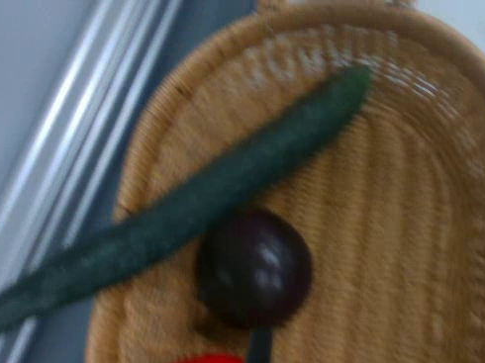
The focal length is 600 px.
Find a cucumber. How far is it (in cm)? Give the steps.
Location: (121, 251)
Opposite edges: (170, 192), (198, 234)
Size in the image = √((198 - 170)² + (234 - 192)²) = 50 px
True size ≈ 3.2 cm
Depth = focal length · true size / size in the image = 600 · 3.2 / 50 = 38.4 cm
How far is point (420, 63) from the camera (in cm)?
42.0
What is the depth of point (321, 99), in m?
0.42
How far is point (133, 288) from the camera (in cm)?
40.6
